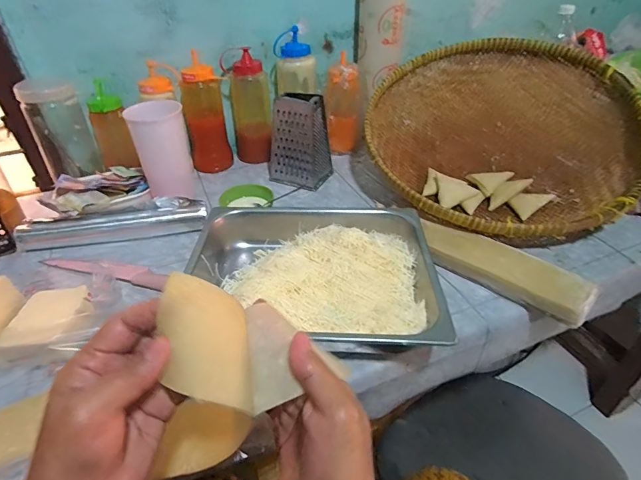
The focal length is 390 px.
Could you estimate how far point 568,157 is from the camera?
0.773 metres

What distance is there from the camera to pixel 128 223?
64.2 cm

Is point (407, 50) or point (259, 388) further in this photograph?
point (407, 50)

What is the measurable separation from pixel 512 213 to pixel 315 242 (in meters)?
0.363

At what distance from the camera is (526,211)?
691 millimetres

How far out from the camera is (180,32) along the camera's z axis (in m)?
0.734

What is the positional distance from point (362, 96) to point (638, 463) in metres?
1.219

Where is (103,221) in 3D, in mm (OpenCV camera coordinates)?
(-361, -30, 631)

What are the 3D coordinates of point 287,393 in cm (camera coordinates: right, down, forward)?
(-2.2, 10.1, 25.7)

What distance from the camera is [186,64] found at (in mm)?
770

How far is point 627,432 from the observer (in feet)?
3.908

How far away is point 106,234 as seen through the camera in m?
0.635

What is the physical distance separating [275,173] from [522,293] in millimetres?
489

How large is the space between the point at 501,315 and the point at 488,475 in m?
0.520

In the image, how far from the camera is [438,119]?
83.0 cm

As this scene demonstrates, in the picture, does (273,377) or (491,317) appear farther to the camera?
(491,317)

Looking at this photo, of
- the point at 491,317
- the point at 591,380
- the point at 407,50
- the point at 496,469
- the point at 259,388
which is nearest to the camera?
the point at 259,388

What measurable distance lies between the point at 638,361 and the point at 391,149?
0.913 m

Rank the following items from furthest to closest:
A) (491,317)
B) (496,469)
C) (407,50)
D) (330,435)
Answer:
(407,50), (496,469), (491,317), (330,435)

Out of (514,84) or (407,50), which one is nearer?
(514,84)

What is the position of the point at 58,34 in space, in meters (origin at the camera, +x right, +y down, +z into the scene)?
(-0.460, -0.361, 0.660)

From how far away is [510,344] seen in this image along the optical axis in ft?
1.841

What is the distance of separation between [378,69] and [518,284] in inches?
21.45
